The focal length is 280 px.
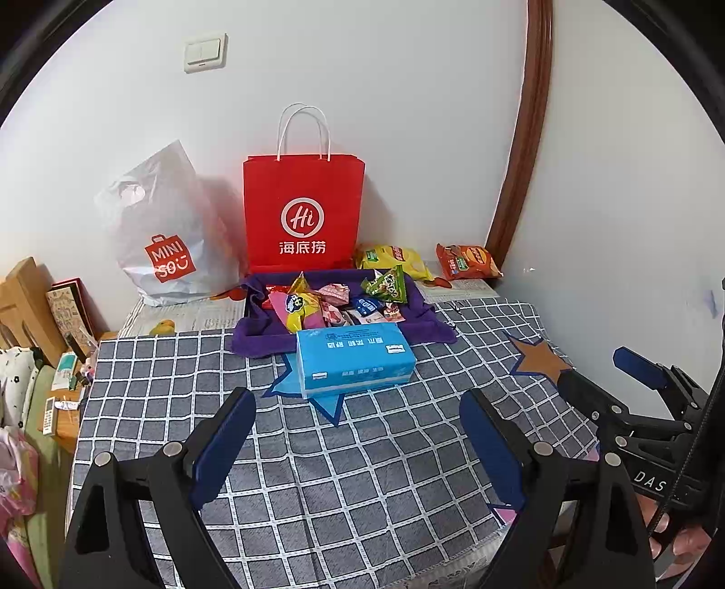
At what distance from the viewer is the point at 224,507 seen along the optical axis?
226mm

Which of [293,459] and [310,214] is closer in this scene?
[293,459]

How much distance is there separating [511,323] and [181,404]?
25.62 inches

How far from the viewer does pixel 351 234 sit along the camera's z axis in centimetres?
55.8

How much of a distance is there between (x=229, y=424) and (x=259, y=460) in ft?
0.804

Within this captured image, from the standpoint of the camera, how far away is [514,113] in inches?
20.71

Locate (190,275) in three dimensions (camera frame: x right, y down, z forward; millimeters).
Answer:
(-329, -77, 472)

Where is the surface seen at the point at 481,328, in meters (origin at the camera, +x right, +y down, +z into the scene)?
(0.254, 0.028, 0.534)

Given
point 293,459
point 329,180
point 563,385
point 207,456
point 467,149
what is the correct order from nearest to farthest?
1. point 207,456
2. point 563,385
3. point 293,459
4. point 329,180
5. point 467,149

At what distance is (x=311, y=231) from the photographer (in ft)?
1.763

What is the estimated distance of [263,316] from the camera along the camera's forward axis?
48.1 centimetres

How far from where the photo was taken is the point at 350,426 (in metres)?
0.341

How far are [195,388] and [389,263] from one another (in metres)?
0.482

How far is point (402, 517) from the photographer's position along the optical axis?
24.7cm

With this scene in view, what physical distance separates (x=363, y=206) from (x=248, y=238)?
11.19 inches

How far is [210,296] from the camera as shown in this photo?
1.751ft

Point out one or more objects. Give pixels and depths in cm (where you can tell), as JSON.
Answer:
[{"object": "purple cloth", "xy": [260, 337], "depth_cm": 40.1}, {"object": "orange chip bag", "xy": [469, 262], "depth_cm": 71.6}, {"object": "blue tissue box", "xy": [353, 360], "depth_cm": 36.1}, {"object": "red paper bag", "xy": [303, 213], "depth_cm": 50.9}, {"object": "yellow chip bag", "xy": [394, 258]}, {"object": "white plastic bag", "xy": [167, 235], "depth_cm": 40.6}]

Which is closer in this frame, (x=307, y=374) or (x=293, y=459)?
(x=293, y=459)
